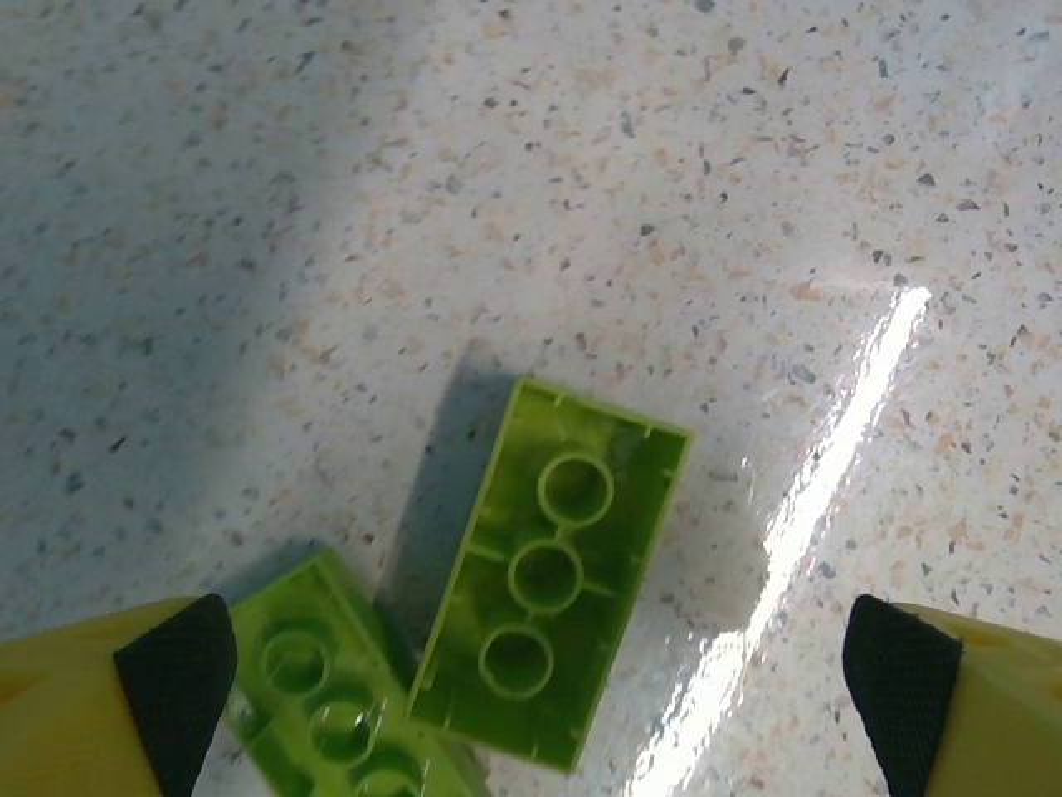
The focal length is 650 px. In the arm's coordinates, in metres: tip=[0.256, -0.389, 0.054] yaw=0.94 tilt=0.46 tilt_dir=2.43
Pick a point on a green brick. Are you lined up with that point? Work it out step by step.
Green brick: at (573, 498)
Where the gripper would land: (535, 591)
Error right in the picture ≈ 0.007 m
Error up in the picture ≈ 0.016 m
Picture right, in the arm's axes = (cos(yaw), sin(yaw)) = (cos(0.94), sin(0.94)) = (0.590, 0.808)
Picture up, in the arm's axes = (-sin(yaw), cos(yaw)) = (-0.808, 0.590)
Move = error right × picture right + error up × picture up = 0.007 × (0.590, 0.808) + 0.016 × (-0.808, 0.590) = (-0.009, 0.015) m
New position = tip + move = (0.256, -0.389) + (-0.009, 0.015) = (0.247, -0.374) m
Distance to move = √((-0.009)² + 0.015²) = 0.017 m
Lined up (within 0.02 m)? 0.017 < 0.02, so yes
